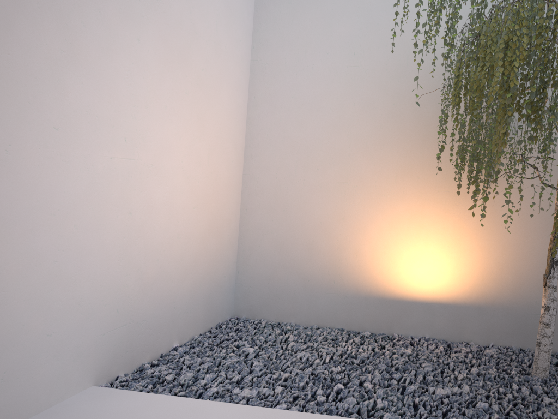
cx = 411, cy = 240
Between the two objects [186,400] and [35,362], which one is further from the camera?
[186,400]

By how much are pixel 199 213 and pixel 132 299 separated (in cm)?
76

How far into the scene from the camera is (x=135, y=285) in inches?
98.3

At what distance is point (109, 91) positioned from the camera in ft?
7.10

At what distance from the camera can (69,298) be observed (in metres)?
2.06

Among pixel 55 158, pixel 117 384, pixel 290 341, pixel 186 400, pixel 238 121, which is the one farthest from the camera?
pixel 238 121

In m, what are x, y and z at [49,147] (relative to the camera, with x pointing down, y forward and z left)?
(-0.38, 1.87, 1.48)

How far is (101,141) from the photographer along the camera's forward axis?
2.15 metres

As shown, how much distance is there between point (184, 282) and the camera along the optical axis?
117 inches

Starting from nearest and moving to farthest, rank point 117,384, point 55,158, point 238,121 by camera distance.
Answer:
point 55,158
point 117,384
point 238,121

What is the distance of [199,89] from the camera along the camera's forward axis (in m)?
2.90

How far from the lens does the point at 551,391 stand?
2.75m

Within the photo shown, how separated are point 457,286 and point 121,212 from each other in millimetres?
2268

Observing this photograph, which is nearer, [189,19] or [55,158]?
[55,158]

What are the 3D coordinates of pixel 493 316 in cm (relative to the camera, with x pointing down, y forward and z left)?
(58, 354, -67)

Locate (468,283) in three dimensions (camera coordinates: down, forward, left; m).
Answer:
(0.33, 3.54, -0.47)

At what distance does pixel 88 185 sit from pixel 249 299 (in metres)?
1.78

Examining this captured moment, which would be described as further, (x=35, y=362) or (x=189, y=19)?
(x=189, y=19)

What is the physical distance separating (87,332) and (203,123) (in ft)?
4.78

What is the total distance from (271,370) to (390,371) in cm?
73

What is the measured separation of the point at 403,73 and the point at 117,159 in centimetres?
201

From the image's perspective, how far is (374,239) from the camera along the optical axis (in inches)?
141

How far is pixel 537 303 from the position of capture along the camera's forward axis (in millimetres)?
3503
